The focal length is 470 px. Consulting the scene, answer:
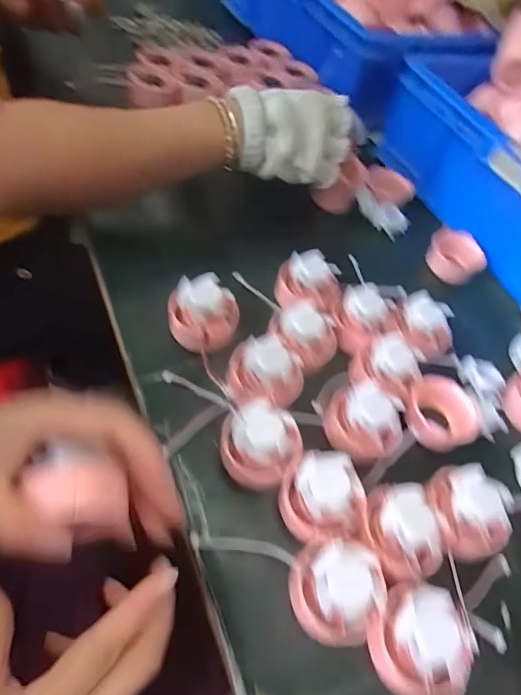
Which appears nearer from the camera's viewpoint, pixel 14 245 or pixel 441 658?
pixel 441 658

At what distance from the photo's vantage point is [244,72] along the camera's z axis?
60.0 centimetres

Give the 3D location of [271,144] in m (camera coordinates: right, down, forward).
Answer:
(0.010, -0.186, 0.431)

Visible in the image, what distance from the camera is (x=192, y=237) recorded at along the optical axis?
0.514 meters

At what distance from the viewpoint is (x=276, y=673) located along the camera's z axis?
0.270 metres

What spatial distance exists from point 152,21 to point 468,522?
77.6cm

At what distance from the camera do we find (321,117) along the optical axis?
430 millimetres

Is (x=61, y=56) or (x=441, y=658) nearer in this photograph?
(x=441, y=658)

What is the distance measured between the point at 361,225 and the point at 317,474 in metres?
0.310

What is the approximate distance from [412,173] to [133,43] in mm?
427

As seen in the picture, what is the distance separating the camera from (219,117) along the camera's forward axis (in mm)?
396

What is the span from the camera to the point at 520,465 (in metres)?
0.376

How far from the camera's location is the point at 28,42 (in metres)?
0.583

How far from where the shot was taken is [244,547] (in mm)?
301

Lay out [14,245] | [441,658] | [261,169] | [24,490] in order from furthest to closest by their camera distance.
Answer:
[14,245] → [261,169] → [441,658] → [24,490]

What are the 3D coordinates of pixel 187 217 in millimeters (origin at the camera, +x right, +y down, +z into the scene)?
(-77, -137, 497)

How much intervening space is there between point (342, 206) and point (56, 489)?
40.1 cm

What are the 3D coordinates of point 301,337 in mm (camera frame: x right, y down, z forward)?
(32, -8, 375)

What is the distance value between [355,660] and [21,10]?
749 millimetres

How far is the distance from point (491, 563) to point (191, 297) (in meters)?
0.288

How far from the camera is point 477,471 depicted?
0.326m

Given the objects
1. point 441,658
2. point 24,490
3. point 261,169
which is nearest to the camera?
point 24,490
